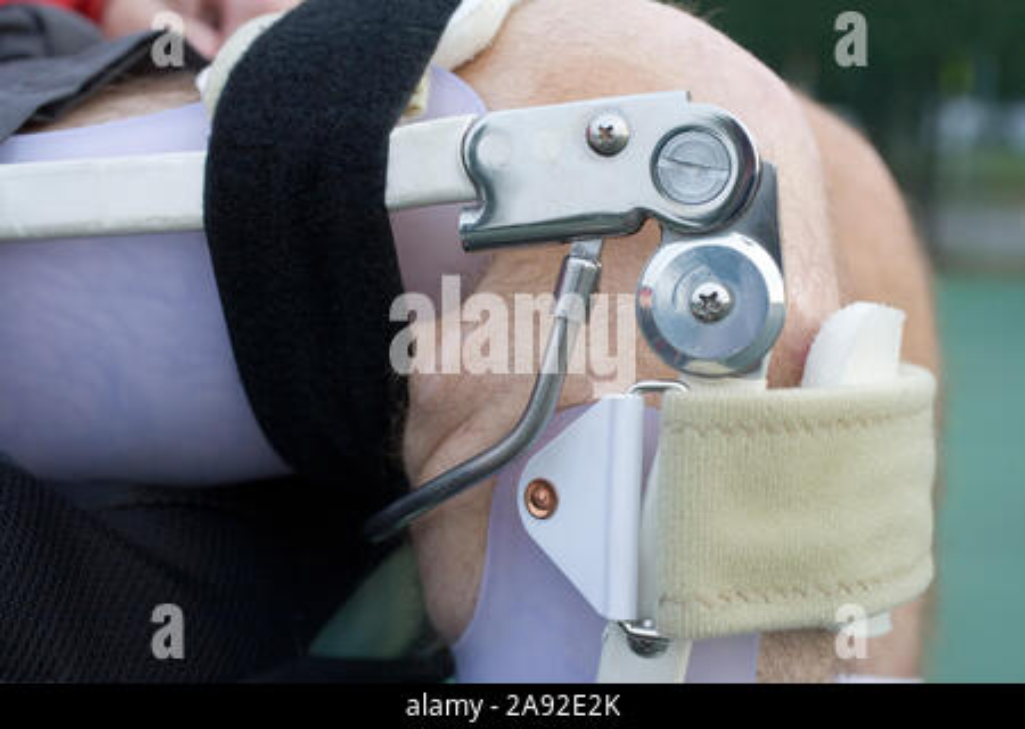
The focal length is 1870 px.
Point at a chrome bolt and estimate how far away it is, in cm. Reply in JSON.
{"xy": [693, 167], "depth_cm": 43.9}
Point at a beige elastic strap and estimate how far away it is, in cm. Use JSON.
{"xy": [793, 504], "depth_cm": 44.7}
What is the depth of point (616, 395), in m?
0.451
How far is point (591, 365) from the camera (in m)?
0.458
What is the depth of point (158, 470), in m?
0.517
